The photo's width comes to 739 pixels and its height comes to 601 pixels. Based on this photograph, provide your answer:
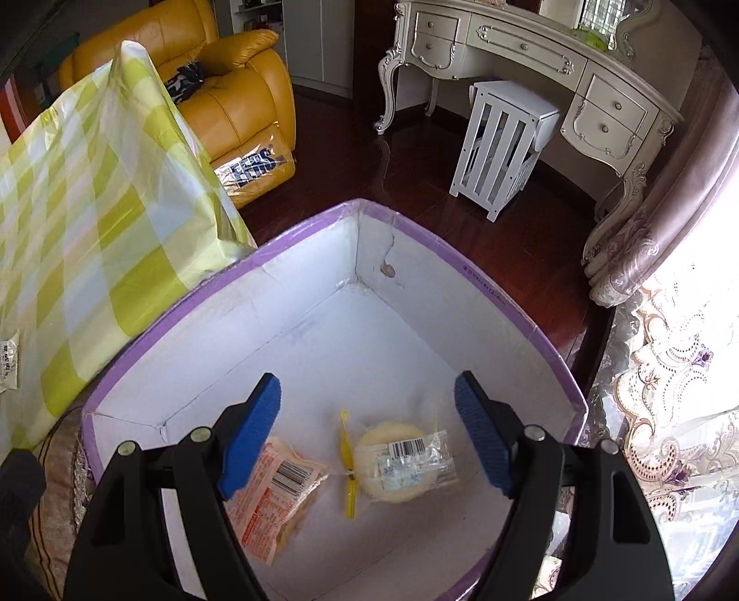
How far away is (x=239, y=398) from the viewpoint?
249 mm

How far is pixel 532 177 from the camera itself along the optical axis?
4.040ft

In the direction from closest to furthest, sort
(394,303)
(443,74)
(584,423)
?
1. (584,423)
2. (394,303)
3. (443,74)

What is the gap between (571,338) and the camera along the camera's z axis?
80.4cm

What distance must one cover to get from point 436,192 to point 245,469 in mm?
1191

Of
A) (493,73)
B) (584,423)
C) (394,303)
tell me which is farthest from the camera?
(493,73)

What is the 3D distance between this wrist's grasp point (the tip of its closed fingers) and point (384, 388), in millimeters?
140

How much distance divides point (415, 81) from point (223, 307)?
5.315ft

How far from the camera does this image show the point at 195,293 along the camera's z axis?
0.17 meters

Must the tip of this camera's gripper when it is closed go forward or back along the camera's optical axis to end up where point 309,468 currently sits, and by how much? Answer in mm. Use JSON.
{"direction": "forward", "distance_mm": 55}

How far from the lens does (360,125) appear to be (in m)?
1.36

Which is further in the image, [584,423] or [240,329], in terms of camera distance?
[240,329]

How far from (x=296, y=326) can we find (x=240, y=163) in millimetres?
787

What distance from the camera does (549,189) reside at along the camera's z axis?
1.20m

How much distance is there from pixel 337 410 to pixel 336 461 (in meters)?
0.05

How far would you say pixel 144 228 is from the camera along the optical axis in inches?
6.71

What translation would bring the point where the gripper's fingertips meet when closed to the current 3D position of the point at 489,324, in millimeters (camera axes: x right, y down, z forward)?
(91, -21, 74)

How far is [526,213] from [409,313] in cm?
110.6

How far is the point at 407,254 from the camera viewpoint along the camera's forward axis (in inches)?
9.14

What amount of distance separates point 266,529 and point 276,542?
0.043ft

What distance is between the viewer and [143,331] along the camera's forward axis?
154 mm

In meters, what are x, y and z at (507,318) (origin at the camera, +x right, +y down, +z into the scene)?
(0.099, 0.010, 0.185)

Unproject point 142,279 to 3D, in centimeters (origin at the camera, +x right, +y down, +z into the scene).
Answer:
(-15.6, -1.8, 15.0)

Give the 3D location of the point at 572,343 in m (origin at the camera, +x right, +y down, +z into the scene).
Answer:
(0.706, 0.135, 0.796)

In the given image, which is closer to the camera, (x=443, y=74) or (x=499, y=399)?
(x=499, y=399)

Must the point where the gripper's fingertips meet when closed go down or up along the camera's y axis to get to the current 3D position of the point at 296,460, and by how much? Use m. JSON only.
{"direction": "down", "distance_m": 0.083}

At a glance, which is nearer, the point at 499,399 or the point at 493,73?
the point at 499,399
